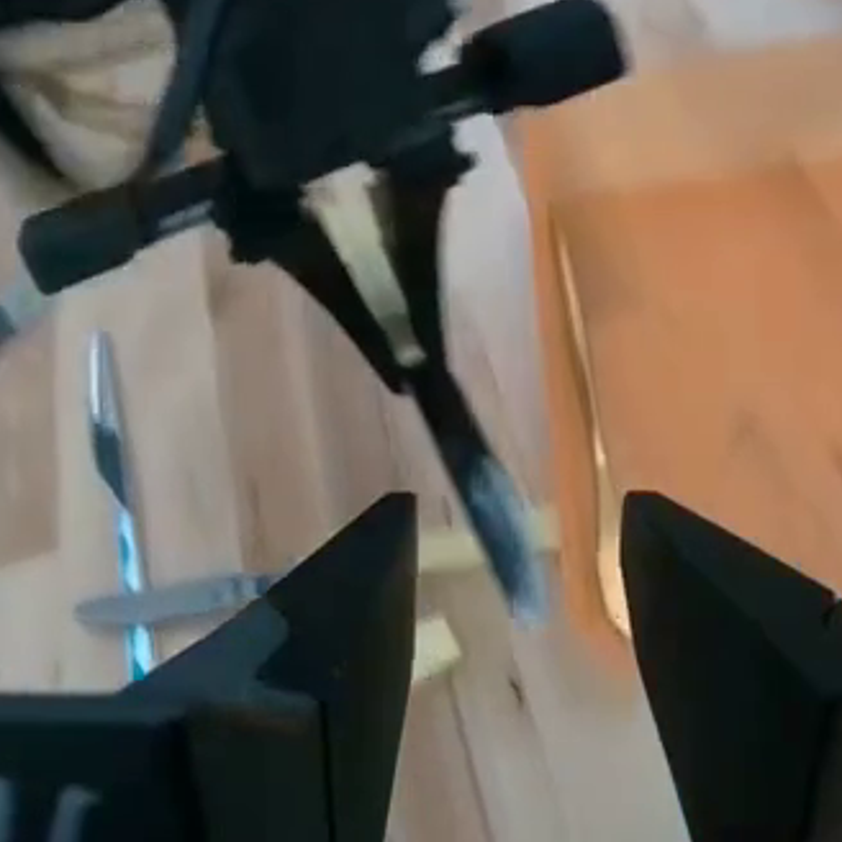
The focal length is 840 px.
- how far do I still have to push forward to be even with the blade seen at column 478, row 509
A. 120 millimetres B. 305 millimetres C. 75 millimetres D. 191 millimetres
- A
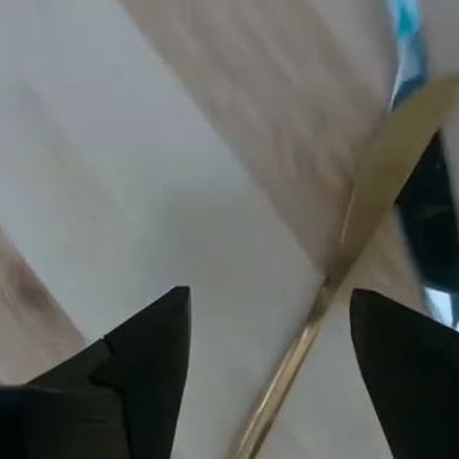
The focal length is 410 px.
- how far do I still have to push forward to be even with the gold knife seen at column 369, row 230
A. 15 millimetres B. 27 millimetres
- B
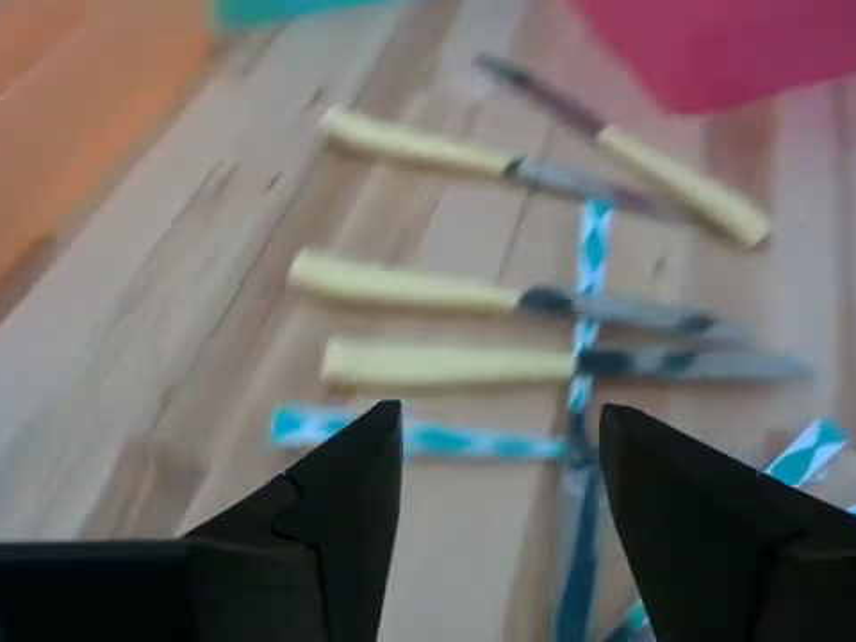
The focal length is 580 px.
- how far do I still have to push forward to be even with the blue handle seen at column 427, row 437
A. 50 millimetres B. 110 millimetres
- B
